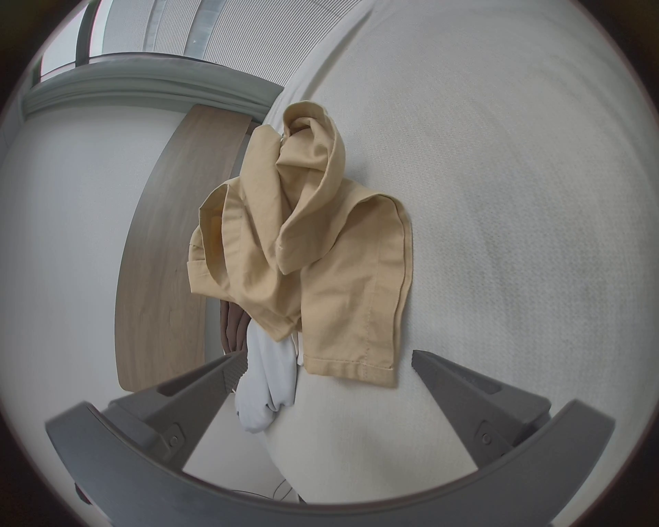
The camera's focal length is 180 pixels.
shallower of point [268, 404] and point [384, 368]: point [384, 368]
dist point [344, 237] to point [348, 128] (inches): 5
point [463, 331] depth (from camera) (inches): 3
